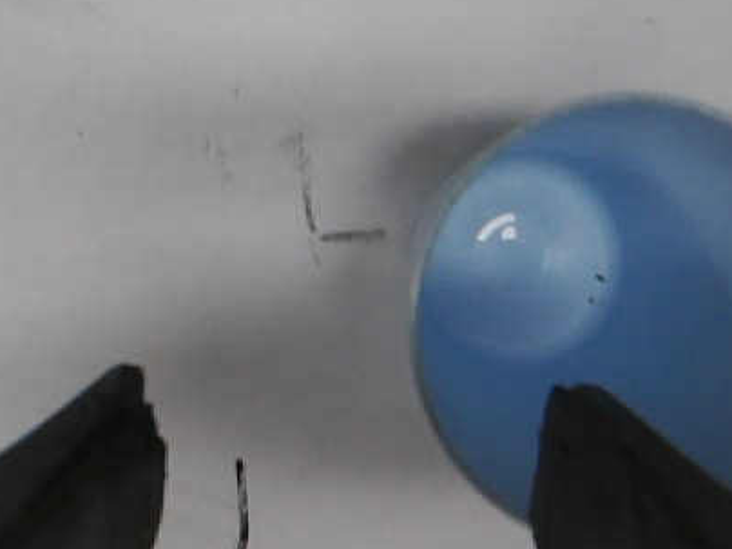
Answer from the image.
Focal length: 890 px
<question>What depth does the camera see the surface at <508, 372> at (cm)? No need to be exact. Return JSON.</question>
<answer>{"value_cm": 23}</answer>
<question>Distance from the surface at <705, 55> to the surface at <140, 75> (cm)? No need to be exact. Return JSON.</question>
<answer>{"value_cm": 15}</answer>
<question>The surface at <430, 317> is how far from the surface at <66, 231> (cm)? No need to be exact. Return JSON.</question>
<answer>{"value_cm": 9}</answer>
